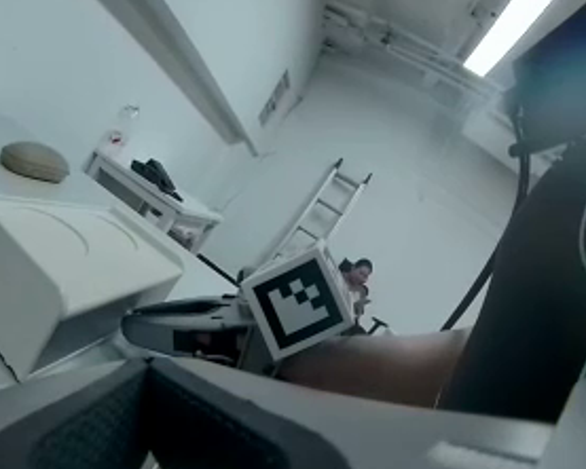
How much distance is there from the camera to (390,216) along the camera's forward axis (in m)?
3.67

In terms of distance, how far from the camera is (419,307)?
362.9 centimetres

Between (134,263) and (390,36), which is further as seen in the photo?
(390,36)

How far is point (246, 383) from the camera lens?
93 mm

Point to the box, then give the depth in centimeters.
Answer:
(41,277), 14.4 centimeters

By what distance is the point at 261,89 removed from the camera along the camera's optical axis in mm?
2533

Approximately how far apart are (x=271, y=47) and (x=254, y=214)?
184.2 cm

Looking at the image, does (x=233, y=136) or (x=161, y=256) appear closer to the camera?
(x=161, y=256)

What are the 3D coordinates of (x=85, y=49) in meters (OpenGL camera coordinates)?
(-0.736, 0.732, -0.926)

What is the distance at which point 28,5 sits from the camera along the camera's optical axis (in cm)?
60.6

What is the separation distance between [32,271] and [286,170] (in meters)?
3.60

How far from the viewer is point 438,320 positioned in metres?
3.63

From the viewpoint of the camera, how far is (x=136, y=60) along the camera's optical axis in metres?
1.22

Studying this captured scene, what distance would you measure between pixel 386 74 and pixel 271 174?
1.81 m

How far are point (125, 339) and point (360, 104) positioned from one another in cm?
392.0

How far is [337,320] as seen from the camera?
24.2 cm

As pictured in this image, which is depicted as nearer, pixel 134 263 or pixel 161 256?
pixel 134 263

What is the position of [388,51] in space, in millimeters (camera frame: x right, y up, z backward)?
(1106, 1843, -3252)
